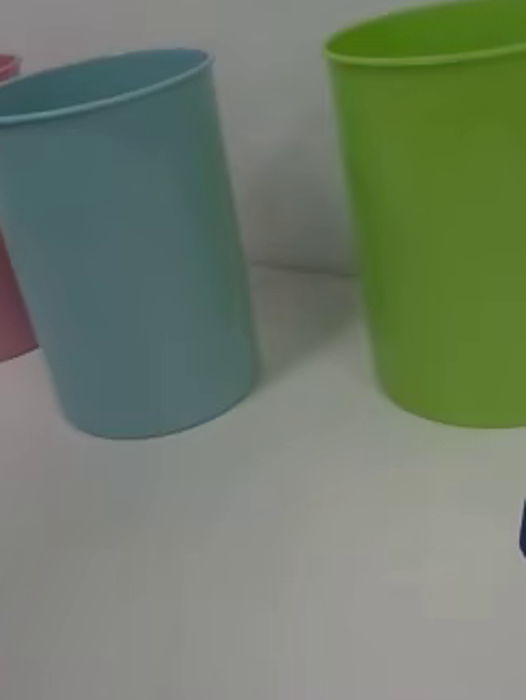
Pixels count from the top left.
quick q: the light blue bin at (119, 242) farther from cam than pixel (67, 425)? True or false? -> false
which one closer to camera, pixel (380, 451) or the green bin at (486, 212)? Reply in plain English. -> That's the green bin at (486, 212).
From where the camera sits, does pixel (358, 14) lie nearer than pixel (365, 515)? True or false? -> false
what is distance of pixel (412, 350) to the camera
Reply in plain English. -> Depth: 49.5 centimetres.
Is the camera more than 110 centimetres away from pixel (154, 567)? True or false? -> false
